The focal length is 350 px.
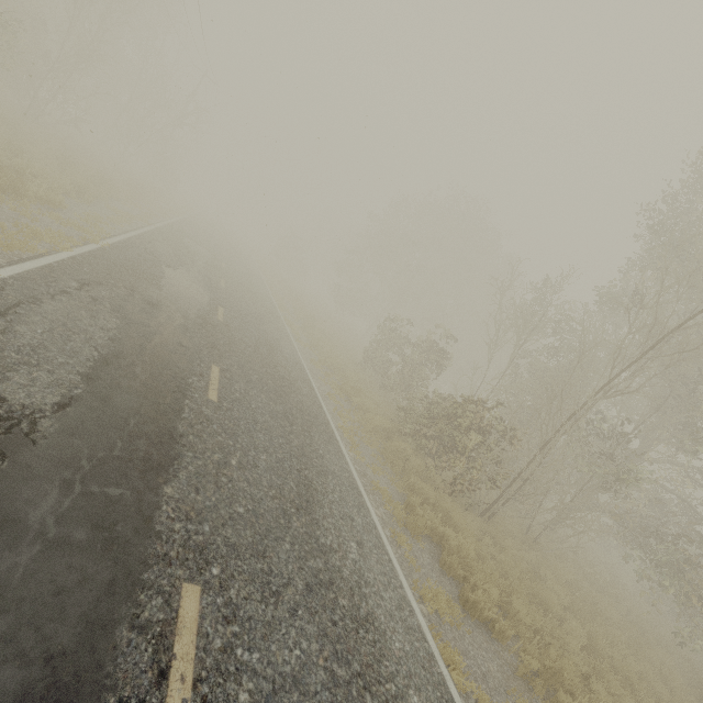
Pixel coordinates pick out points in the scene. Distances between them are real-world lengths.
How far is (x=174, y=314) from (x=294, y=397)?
143 inches

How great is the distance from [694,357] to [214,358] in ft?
41.0

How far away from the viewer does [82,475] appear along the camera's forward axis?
11.3ft

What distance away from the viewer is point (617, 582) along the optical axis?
16594 mm

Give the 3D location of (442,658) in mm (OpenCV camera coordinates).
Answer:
(1236, 4186, 4793)

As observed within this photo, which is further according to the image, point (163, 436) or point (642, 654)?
point (642, 654)

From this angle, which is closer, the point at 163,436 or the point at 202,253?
the point at 163,436

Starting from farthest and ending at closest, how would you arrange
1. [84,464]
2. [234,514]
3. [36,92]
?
1. [36,92]
2. [234,514]
3. [84,464]

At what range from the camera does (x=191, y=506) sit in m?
3.96

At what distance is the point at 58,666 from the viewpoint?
7.29 feet

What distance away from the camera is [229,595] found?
11.0ft

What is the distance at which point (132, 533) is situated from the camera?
3260mm

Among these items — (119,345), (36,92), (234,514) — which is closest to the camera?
(234,514)

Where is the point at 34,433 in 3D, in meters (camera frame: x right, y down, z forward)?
(-3.15, 0.81, 3.50)

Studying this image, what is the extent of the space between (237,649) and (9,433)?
9.52 ft

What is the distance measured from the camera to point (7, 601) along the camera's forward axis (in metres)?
2.32

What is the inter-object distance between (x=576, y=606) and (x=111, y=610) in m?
11.8

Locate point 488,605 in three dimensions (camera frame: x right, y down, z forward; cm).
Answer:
(260, 483, 668)

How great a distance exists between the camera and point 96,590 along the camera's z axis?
2695 millimetres

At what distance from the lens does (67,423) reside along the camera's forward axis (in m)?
3.85

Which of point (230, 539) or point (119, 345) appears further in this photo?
point (119, 345)

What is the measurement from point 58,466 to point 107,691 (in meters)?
1.97
